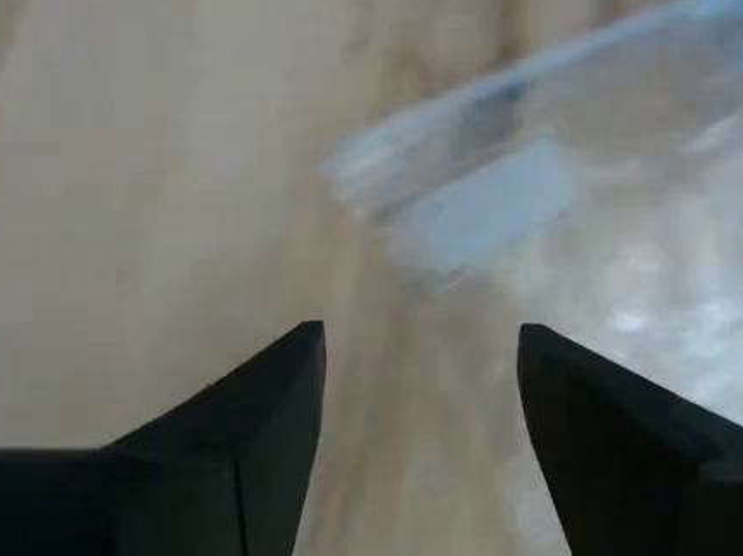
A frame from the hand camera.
The fingertips will meet the bag at <624, 194> after a gripper-frame move of 6.4 centimetres to the right, 1.5 centimetres up and 6.2 centimetres forward.
